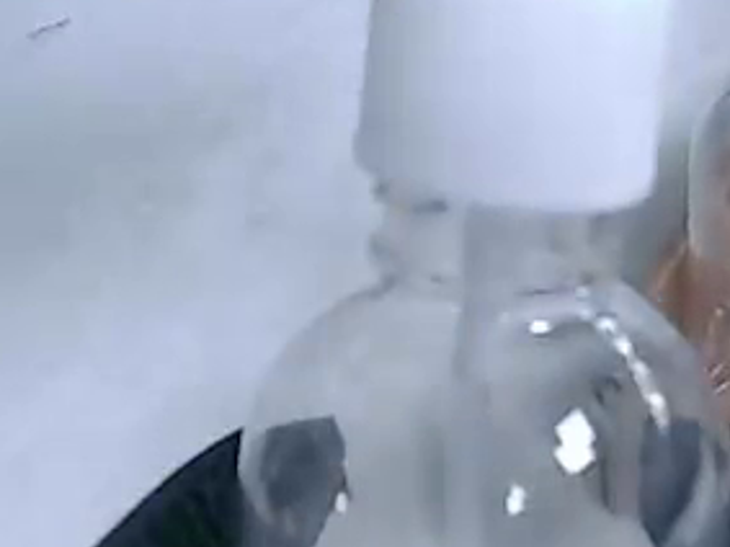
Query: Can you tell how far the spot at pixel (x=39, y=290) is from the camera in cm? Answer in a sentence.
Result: It's about 33.8 cm away.
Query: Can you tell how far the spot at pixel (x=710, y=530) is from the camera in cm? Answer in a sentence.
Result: It's about 10.2 cm away.
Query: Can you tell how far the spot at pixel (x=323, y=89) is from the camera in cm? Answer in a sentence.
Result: It's about 38.5 cm away.
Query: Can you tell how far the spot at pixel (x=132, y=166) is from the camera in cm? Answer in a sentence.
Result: It's about 37.2 cm away.
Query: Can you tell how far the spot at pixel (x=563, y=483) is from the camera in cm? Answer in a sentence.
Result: It's about 9.6 cm away.
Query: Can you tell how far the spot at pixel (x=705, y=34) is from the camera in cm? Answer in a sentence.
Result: It's about 35.9 cm away.
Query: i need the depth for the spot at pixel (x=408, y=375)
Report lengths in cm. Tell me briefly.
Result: Approximately 9.8 cm.
